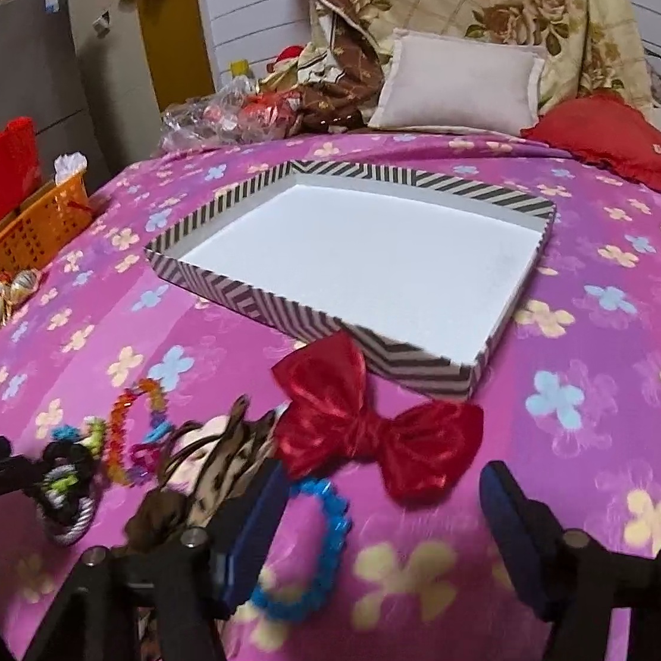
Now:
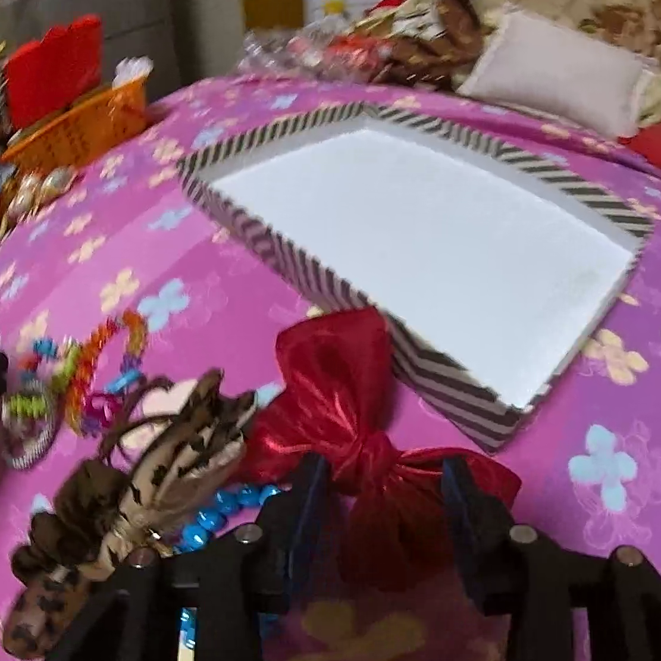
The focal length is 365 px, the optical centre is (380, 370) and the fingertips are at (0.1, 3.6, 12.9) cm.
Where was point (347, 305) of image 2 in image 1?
[326, 331]
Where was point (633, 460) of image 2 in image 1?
[579, 389]
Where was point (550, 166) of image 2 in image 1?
[460, 181]
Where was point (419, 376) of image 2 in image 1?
[391, 367]
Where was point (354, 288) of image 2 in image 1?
[329, 316]
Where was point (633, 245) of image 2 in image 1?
[541, 226]
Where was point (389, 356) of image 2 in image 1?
[366, 360]
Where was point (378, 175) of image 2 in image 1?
[320, 224]
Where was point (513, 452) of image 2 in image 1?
[476, 402]
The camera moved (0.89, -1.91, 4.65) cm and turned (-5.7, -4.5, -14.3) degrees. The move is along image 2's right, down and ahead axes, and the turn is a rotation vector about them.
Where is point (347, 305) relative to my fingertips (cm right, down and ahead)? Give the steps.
In image 1: (326, 331)
Lens distortion: small
Without the rotation = (326, 331) rotated by (5.7, 4.5, 14.3) degrees = (370, 286)
Shift in x = 370 - 347 = 23 px
Pixels from centre = 370 - 380 = -10 px
Depth = (focal length · move right - pixels from centre · move ahead) / shift = (365 · 0.89 - (-10) · 4.65) / 23 = (324.85 - (-46.5)) / 23 = 371.35 / 23 = 16.1 cm
Right of the camera = (x - centre x) · depth / focal length = (347 - 380) · 16.1 / 365 = -1.5 cm
Down from the camera = (y - centre y) · depth / focal length = (305 - 370) · 16.1 / 365 = -2.9 cm
From the fingertips = (right, down, depth) - fingertips = (-1.5, -2.9, 16.1) - (0.1, 3.6, 12.9) = (-1.6, -6.5, 3.2) cm
Would closing now pinch that exact spot? no
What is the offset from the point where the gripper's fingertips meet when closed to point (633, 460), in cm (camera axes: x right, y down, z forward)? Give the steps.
In image 1: (579, 389)
Lens distortion: too large to triangulate
Estimated depth ≈ 13.6 cm
Right of the camera ≈ 11.8 cm
Down from the camera ≈ 4.2 cm
From the fingertips = (right, down, depth) - fingertips = (11.8, 4.2, 13.6) - (0.1, 3.6, 12.9) = (11.7, 0.6, 0.7) cm
Would closing now pinch that exact spot? no
